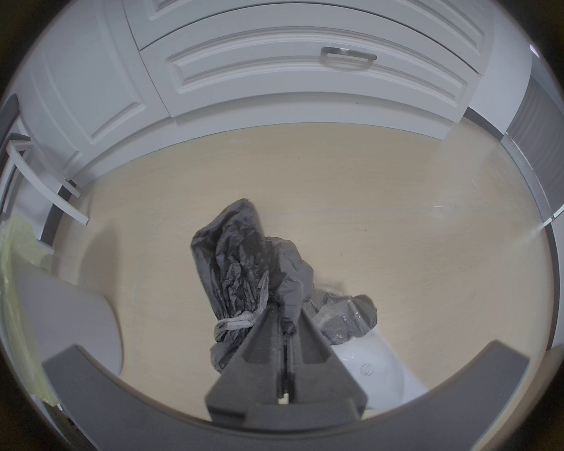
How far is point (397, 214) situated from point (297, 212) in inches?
6.44

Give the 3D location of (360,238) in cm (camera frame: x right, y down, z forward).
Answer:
(10.9, 1.7, 19.6)

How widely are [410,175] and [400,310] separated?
10.10 inches

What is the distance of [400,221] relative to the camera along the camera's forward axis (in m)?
0.202

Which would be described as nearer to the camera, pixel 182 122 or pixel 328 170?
pixel 328 170

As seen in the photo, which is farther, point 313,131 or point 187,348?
point 313,131

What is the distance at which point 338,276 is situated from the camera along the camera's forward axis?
6.95 inches

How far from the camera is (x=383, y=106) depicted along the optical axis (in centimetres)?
26.2

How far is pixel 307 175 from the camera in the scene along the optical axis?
252 millimetres

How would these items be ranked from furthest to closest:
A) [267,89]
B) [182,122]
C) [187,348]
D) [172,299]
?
[182,122] > [267,89] > [172,299] > [187,348]

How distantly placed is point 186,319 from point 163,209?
0.206 meters

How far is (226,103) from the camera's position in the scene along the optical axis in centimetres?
27.0

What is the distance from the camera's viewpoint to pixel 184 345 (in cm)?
14.7

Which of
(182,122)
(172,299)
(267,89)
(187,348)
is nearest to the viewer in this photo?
(187,348)

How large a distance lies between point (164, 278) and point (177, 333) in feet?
0.274

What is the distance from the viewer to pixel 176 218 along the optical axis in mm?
236

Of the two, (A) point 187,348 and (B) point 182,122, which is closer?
(A) point 187,348

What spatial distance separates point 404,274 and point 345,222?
112mm

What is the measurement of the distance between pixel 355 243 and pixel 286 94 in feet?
1.061

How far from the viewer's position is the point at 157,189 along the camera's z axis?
27.6 centimetres

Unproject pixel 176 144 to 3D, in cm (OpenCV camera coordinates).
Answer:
(-30.2, -23.3, 35.1)

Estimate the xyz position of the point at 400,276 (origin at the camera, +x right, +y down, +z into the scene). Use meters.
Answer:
(0.159, 0.068, 0.167)

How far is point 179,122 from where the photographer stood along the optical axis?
0.961 feet
